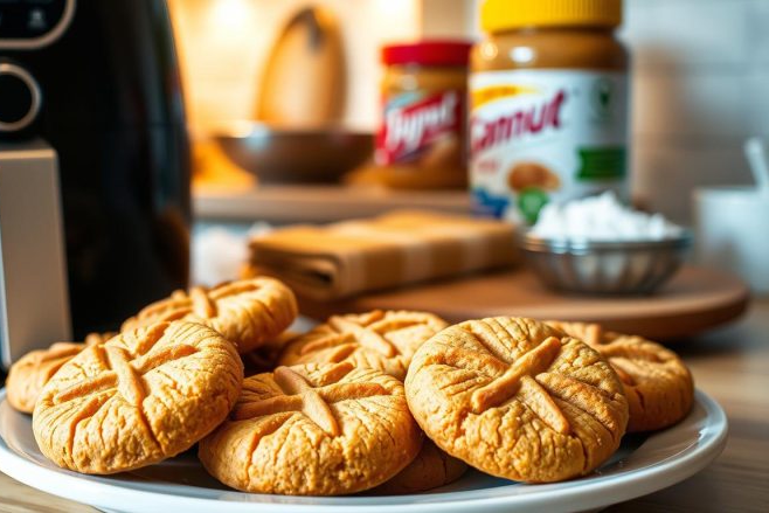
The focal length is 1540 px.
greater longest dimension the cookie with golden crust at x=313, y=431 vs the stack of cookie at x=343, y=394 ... stack of cookie
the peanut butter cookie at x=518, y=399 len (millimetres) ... 72
